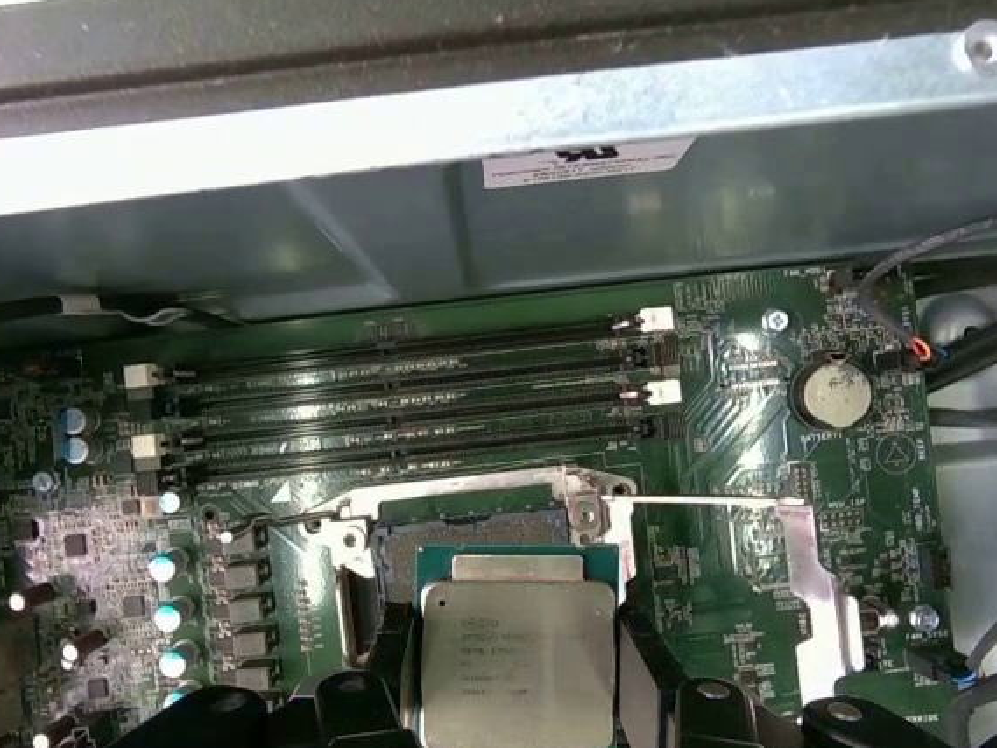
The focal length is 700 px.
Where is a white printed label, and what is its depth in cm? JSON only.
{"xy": [494, 172], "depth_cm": 10.4}
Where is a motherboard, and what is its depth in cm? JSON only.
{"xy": [204, 508], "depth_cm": 21.6}
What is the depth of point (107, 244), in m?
0.133
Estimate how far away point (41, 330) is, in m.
0.192
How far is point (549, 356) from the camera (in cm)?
21.2
